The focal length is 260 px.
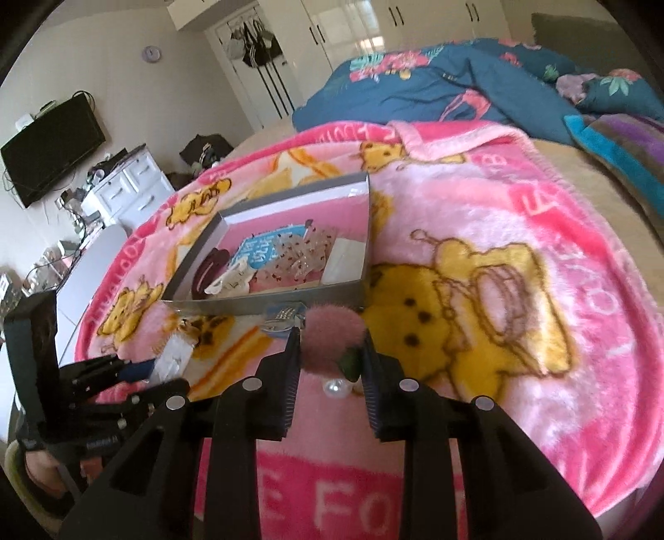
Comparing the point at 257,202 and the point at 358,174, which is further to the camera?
the point at 257,202

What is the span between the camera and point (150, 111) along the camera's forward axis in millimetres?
1469

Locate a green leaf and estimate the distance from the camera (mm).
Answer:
(351,364), 109 mm

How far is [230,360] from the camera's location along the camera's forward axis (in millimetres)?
248

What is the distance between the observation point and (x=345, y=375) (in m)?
0.11

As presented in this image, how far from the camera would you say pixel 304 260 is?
28.2 centimetres

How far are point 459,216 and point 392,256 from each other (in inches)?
4.03

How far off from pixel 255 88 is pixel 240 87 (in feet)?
0.74

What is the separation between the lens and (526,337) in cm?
15.2

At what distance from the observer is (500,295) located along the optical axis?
19.2 centimetres

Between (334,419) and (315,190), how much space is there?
0.34 meters

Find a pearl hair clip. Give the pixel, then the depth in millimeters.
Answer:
(338, 389), 181 millimeters

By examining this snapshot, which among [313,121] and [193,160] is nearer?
[313,121]

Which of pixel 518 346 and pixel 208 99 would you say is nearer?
pixel 518 346

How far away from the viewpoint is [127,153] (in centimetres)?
109.6

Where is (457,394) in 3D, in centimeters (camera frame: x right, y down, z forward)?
(9.4, 8.9, 15.6)

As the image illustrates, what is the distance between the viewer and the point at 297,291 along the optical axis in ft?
0.80

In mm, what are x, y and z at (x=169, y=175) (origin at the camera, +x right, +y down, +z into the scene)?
(-1229, -743, 1567)

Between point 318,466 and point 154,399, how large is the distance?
13.2cm
